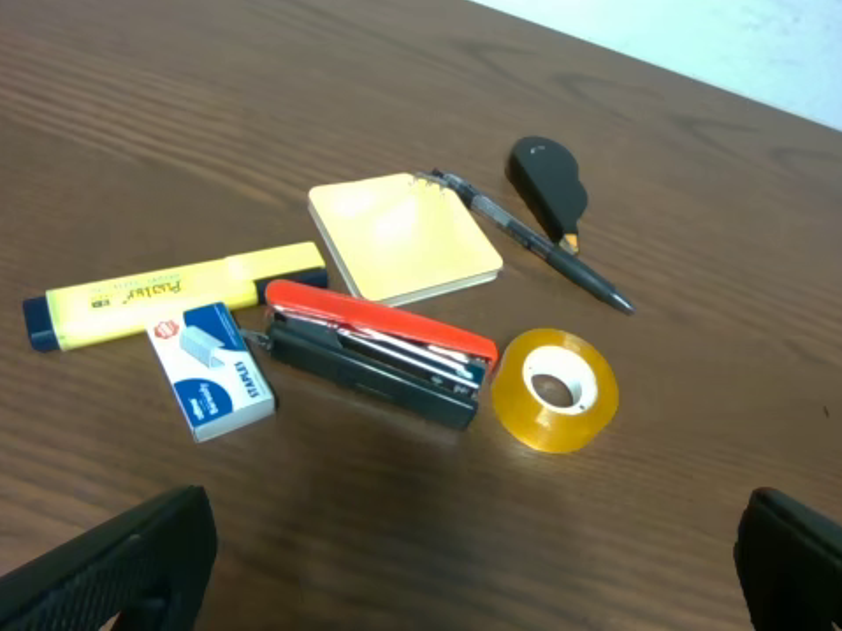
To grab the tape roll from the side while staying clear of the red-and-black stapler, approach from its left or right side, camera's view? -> right
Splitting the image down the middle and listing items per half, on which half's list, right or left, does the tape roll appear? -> right
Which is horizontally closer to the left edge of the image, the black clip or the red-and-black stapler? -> the red-and-black stapler
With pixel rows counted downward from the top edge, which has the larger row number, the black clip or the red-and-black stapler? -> the red-and-black stapler
